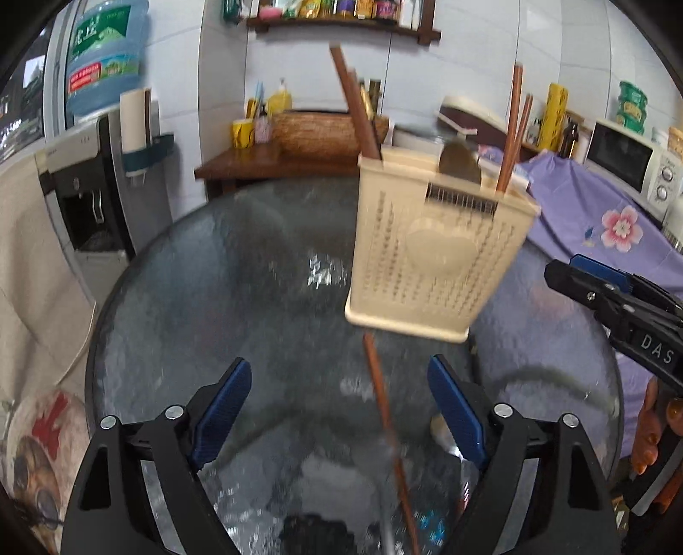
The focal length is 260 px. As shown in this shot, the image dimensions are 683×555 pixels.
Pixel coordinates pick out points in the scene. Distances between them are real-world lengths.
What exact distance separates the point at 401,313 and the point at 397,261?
0.061m

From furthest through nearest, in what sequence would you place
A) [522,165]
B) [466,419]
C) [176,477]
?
[522,165]
[466,419]
[176,477]

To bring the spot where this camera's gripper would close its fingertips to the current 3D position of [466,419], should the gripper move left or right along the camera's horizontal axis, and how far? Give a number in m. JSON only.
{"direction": "right", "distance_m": 0.041}

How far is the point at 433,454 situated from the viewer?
16.7 centimetres

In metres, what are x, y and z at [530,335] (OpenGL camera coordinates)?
(0.242, -0.062, -0.267)

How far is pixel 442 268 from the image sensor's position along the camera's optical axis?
200 millimetres

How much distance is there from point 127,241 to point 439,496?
35.17 inches

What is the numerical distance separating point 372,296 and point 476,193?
5.07 inches

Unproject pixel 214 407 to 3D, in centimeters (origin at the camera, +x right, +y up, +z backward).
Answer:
(-4.2, -4.0, -7.3)

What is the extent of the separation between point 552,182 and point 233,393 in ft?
3.690

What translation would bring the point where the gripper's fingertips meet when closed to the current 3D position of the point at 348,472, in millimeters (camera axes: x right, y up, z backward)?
(5, -99, -24)

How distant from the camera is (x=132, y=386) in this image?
175mm

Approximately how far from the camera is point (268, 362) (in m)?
0.221

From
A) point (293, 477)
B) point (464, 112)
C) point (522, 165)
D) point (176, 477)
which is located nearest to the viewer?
point (176, 477)

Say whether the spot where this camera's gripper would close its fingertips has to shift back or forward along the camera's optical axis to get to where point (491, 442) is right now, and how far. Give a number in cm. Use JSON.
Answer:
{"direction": "back", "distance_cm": 7.2}

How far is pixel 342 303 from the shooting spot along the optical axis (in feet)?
0.935

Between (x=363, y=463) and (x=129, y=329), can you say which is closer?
(x=363, y=463)

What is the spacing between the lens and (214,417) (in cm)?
7.1

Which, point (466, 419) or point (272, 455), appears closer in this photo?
point (466, 419)

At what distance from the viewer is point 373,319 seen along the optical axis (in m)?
0.258

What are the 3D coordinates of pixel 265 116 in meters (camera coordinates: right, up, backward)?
(-0.297, 0.667, -0.834)

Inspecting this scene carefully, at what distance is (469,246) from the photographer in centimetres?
18.1

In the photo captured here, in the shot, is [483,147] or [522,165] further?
[522,165]

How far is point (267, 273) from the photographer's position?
0.312 m

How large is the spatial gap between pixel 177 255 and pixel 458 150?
1.220ft

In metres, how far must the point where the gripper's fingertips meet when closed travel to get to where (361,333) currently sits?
0.128

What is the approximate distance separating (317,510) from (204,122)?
3.117ft
